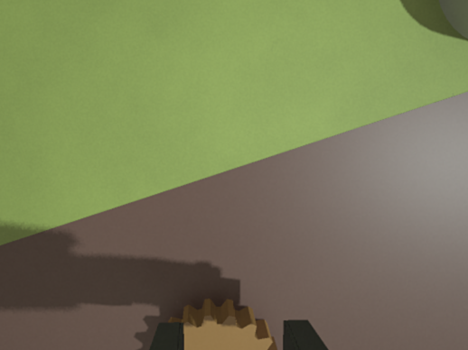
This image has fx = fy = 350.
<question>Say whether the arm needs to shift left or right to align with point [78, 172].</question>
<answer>left</answer>
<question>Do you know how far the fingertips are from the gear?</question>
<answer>1.9 cm</answer>
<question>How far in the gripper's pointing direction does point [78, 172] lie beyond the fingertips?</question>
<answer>2.4 cm</answer>
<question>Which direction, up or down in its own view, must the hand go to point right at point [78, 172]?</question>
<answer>up</answer>
